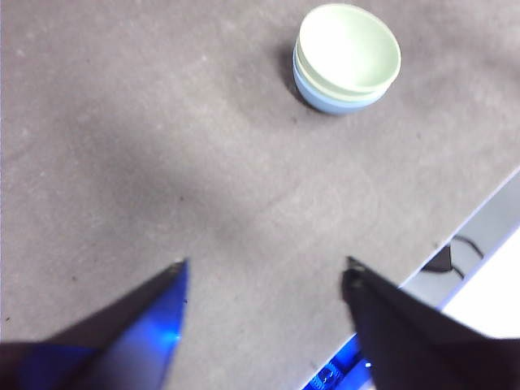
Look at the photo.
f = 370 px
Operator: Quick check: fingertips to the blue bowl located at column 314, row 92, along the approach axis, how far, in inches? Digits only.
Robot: 15.3
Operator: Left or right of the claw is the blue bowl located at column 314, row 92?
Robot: right
